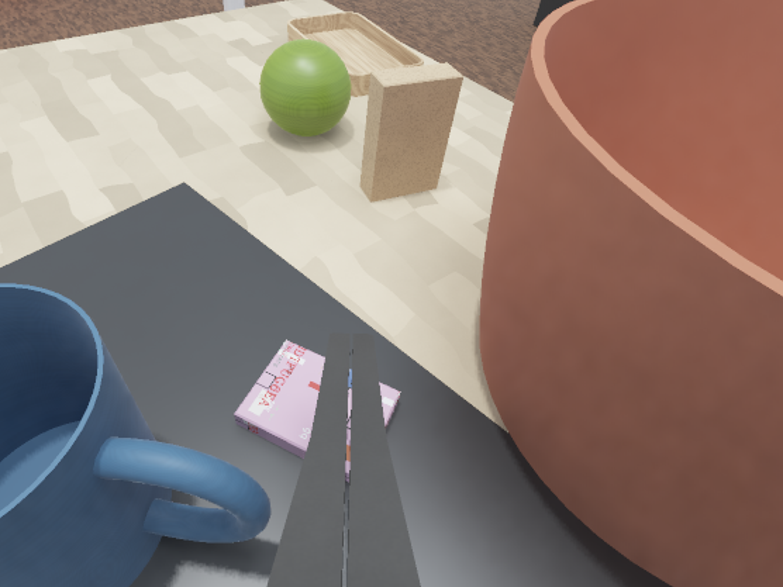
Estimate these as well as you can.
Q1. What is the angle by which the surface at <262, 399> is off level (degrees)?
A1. 0

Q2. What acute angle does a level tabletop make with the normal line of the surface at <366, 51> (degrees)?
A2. 90

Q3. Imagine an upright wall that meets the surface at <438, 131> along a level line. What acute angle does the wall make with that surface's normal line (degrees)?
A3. 90

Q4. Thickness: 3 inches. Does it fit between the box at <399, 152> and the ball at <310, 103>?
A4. no

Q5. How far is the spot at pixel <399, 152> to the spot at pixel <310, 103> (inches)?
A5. 3

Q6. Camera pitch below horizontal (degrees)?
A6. 49

